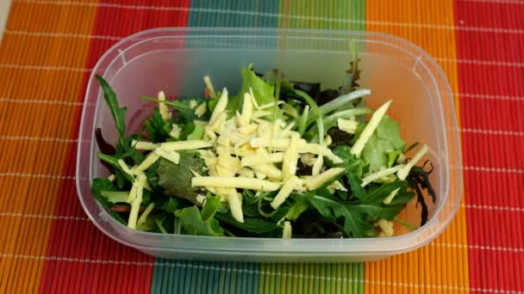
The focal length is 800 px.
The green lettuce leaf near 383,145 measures 3.0 centimetres across.
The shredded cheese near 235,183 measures 0.5 centimetres across.
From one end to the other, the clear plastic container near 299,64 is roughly 20.4 centimetres.
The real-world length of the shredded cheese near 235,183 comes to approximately 4.3 centimetres.
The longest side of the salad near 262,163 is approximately 16.9 centimetres.
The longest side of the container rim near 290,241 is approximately 18.3 centimetres.
